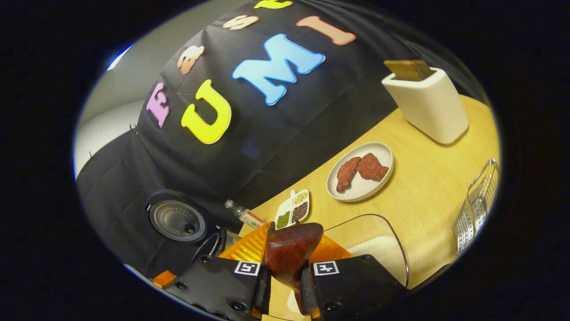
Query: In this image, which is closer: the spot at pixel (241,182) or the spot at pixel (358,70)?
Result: the spot at pixel (358,70)
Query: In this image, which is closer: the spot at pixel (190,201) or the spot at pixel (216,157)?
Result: the spot at pixel (190,201)
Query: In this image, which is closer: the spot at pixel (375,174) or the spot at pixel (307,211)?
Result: the spot at pixel (375,174)
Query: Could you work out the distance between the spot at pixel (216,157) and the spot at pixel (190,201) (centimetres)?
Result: about 37.8 centimetres
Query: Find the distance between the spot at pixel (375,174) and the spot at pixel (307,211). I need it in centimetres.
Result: about 22.6 centimetres
